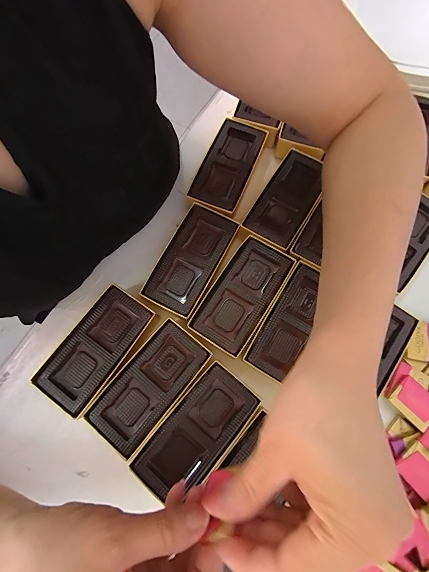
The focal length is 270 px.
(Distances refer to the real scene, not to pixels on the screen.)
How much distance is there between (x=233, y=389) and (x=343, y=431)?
0.131m

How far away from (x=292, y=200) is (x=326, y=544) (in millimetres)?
272

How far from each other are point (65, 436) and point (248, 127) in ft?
1.253

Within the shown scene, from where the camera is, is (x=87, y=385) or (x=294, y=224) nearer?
(x=87, y=385)

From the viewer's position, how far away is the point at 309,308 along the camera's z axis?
26.8cm

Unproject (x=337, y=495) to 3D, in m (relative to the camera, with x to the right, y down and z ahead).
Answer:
(0.052, 0.089, 0.115)

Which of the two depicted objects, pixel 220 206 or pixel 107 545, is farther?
pixel 220 206

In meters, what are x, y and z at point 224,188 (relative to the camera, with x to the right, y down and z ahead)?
(0.011, -0.108, 0.304)

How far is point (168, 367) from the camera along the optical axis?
25.6cm

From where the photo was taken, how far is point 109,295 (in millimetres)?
269

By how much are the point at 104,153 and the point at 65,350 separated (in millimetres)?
186

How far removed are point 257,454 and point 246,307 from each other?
13.9 cm

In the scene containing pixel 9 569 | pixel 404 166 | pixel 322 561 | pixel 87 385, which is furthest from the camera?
pixel 87 385

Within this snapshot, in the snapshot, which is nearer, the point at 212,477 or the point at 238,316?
the point at 212,477

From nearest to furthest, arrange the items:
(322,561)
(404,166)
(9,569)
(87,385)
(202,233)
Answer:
(322,561) → (9,569) → (404,166) → (87,385) → (202,233)

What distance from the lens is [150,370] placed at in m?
0.253

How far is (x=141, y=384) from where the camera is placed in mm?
250

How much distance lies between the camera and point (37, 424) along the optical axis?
271 mm

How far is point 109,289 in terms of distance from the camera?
27.0 cm

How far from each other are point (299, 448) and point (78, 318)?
0.841 feet

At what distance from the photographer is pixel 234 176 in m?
0.307

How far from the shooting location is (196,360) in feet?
0.835

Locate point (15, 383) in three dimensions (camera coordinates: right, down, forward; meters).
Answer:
(-0.203, 0.100, 0.279)
